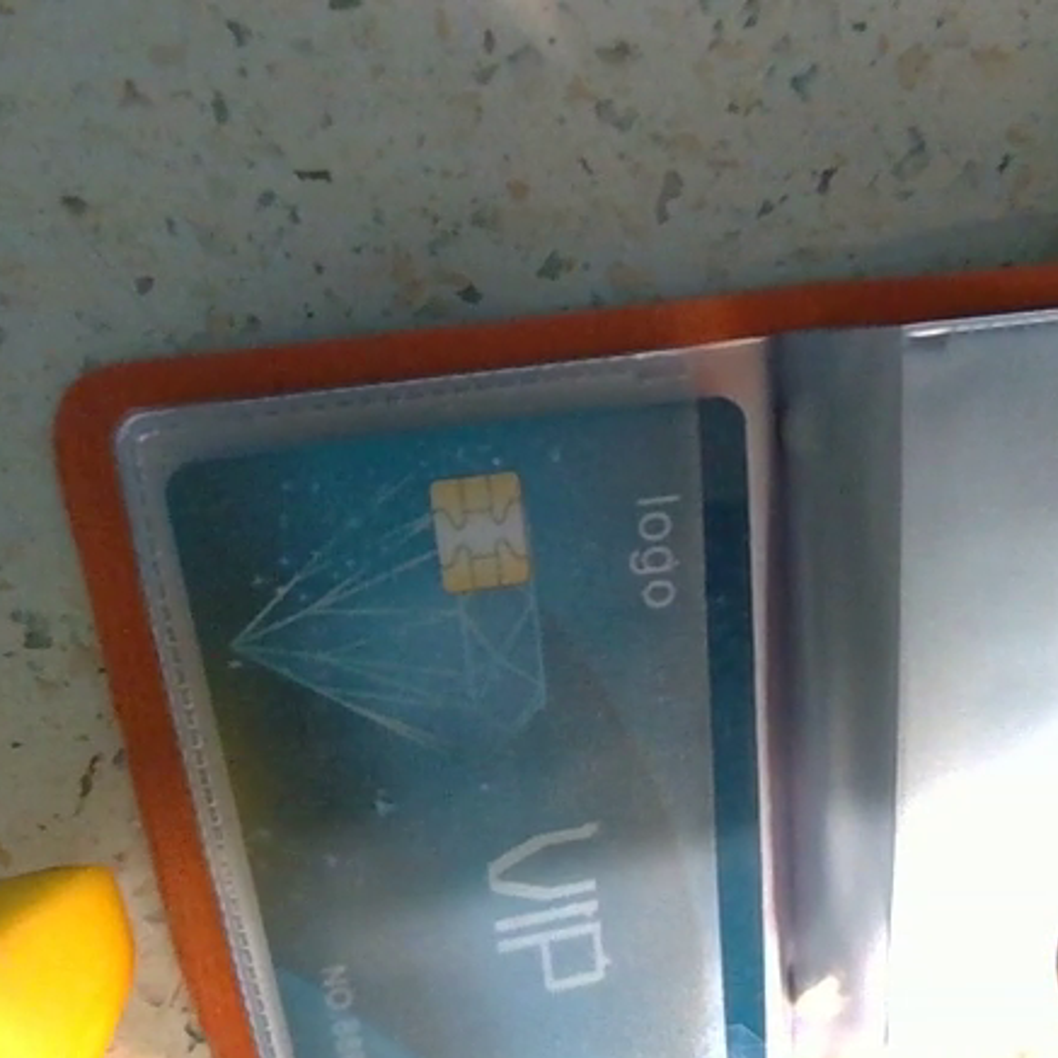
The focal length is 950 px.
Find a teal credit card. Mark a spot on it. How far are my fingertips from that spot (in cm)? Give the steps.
Where the fingertips would meet: pixel (591, 926), depth ≈ 9.3 cm
Teal credit card: pixel (478, 642), depth ≈ 9.2 cm
Forward = object depth - fingertip depth = 9.2 - 9.3 = -0.1 cm
Right of the fingertips ≈ -1.1 cm
Down from the fingertips ≈ -2.8 cm
Total distance = √(forward² + right² + down²) = √((-0.1)² + (-1.1)² + (-2.8)²) = 3.0 cm
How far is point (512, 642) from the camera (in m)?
0.09
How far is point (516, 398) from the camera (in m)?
0.09
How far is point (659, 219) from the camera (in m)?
0.10
